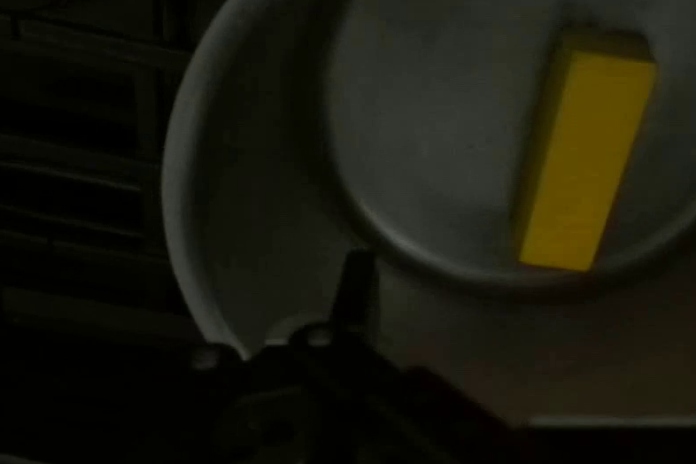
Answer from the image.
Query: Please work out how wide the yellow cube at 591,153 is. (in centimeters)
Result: approx. 3.6 centimeters
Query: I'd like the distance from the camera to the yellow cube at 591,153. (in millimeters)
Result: approx. 208 millimeters
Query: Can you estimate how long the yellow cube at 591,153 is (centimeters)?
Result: approx. 8.3 centimeters
